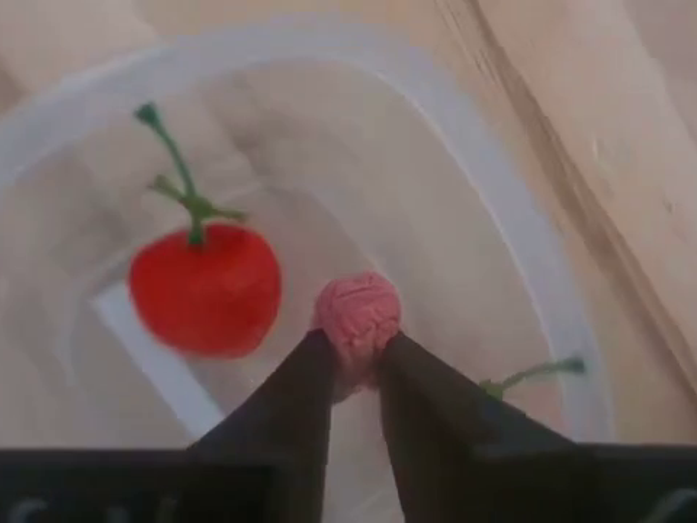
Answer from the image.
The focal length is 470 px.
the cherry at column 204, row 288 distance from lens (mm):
129
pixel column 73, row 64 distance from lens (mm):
138
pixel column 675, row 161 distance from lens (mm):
188
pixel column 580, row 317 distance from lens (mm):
186
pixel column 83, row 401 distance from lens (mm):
150
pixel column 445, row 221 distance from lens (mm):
168
